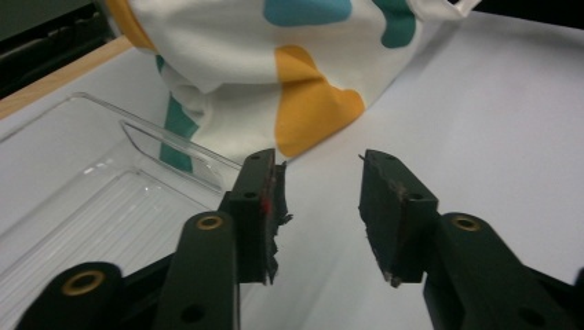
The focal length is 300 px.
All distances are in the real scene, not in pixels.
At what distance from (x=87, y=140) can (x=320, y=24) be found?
0.773 ft

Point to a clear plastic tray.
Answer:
(138, 138)

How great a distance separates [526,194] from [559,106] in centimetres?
12.2

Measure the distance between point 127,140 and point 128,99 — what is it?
67 mm

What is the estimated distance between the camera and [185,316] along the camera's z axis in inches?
1.96

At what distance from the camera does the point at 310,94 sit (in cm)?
22.7

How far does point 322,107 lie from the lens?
0.773 ft

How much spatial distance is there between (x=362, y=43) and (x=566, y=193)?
0.627ft

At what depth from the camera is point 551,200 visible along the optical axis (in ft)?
0.710

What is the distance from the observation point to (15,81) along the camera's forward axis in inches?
59.27

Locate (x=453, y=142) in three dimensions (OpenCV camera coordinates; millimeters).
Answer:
(139, -20, 257)

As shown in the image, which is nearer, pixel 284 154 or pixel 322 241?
pixel 322 241

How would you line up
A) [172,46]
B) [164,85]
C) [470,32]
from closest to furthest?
[172,46] → [164,85] → [470,32]

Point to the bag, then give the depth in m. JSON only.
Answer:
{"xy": [296, 68], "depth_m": 0.212}

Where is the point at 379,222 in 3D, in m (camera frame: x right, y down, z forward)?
(0.026, 0.017, 0.089)

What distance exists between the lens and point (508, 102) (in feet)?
0.935

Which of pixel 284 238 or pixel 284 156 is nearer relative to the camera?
pixel 284 238

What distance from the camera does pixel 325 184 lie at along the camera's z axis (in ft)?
0.774

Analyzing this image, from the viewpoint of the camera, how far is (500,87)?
30.0 cm
